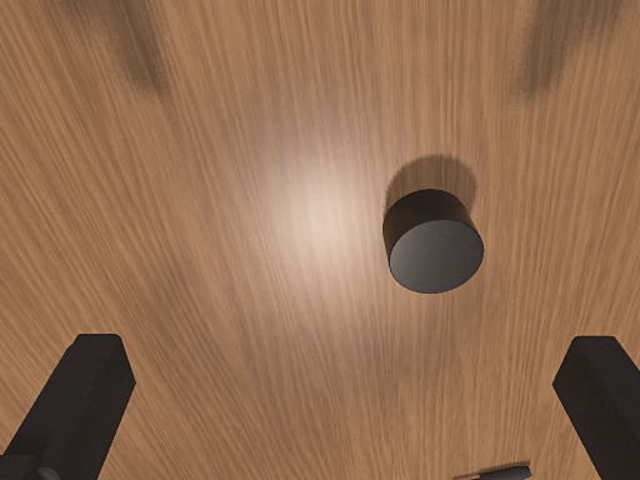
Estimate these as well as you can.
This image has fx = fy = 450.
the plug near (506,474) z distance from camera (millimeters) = 278
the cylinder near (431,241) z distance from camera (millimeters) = 159
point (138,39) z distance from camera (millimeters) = 142
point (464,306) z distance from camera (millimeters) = 206
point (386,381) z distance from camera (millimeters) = 237
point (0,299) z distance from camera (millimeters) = 205
